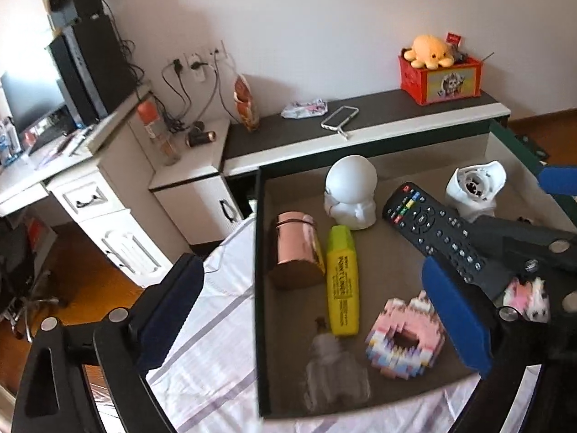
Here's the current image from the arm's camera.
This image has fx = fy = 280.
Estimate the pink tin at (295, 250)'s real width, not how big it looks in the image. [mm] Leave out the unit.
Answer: 35
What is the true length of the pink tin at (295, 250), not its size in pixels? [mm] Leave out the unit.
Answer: 67
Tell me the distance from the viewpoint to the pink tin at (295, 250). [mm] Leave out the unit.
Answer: 213
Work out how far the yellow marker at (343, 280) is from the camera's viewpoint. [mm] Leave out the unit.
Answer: 214
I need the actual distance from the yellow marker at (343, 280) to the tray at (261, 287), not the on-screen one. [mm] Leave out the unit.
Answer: 66
